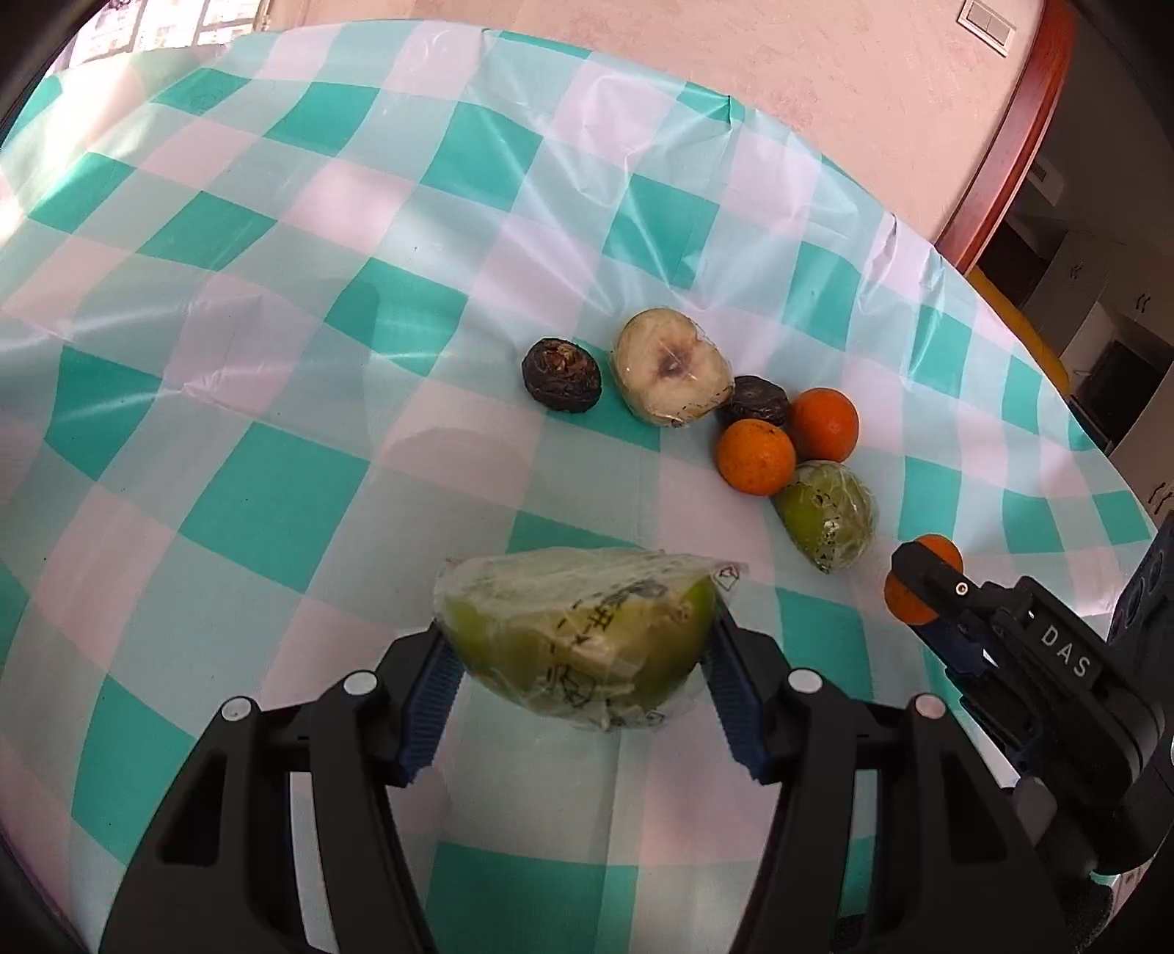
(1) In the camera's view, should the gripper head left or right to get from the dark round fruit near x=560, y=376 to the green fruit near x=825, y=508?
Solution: right
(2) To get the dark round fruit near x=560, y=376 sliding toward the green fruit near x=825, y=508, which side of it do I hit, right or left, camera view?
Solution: left
